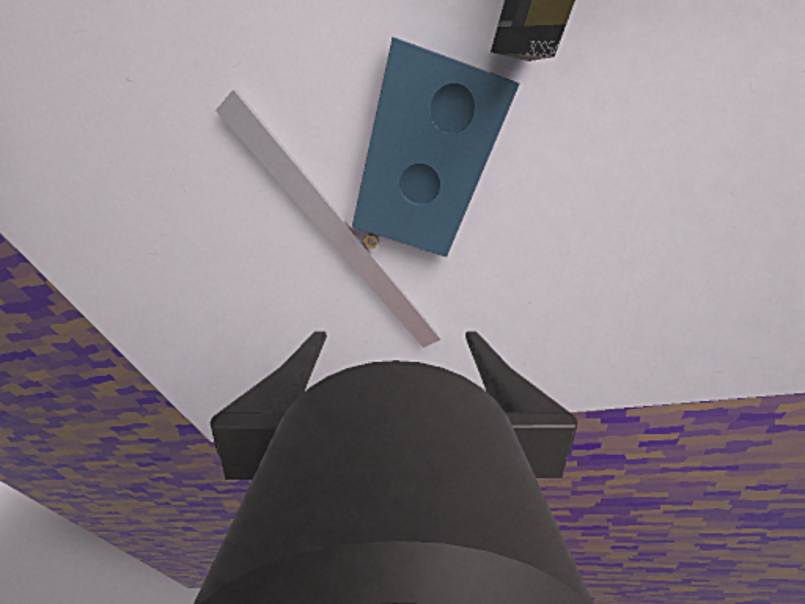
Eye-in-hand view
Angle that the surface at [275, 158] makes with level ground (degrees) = 1
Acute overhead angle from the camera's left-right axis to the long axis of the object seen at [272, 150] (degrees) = 54
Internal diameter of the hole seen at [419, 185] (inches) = 1
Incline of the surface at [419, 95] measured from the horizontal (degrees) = 0
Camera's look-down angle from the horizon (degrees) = 55
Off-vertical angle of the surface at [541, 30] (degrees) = 23
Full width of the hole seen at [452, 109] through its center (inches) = 1
